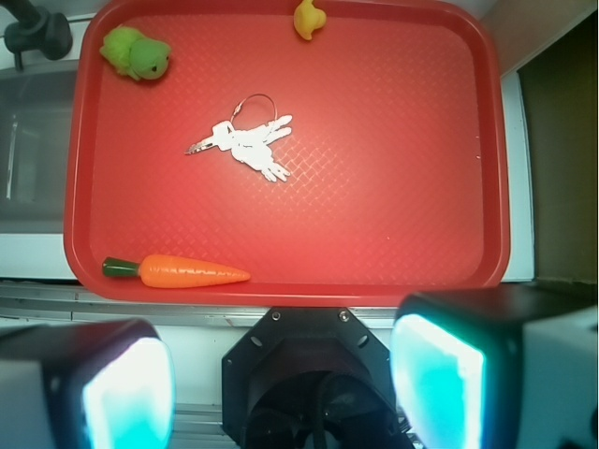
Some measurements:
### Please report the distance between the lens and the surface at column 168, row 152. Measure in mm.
The estimated depth of the surface at column 168, row 152 from the camera is 293 mm.

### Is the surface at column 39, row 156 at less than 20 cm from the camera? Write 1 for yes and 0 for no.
0

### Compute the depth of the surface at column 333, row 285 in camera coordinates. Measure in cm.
The surface at column 333, row 285 sits 28.9 cm from the camera.

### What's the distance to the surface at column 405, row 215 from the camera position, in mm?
The surface at column 405, row 215 appears at a camera distance of 296 mm.

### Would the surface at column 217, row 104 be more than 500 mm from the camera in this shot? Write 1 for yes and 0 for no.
0

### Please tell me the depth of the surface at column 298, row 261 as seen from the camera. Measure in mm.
Looking through the camera, the surface at column 298, row 261 is about 291 mm away.

